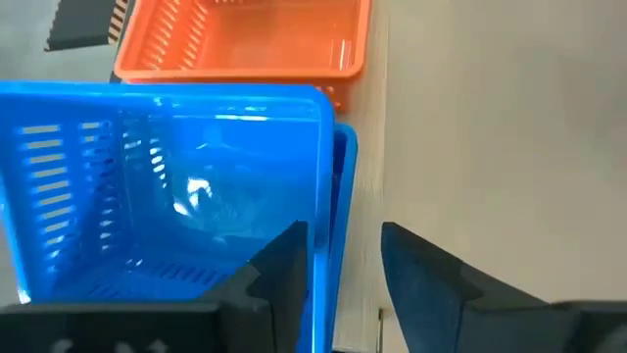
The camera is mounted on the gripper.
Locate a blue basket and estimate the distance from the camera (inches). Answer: (x=176, y=196), 8 inches
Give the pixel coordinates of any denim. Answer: I'd need a view that shows the denim, and this one doesn't.
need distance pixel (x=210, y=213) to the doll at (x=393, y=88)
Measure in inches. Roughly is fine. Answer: This photo doesn't show any doll.
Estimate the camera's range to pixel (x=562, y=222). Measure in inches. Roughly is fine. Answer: 12 inches
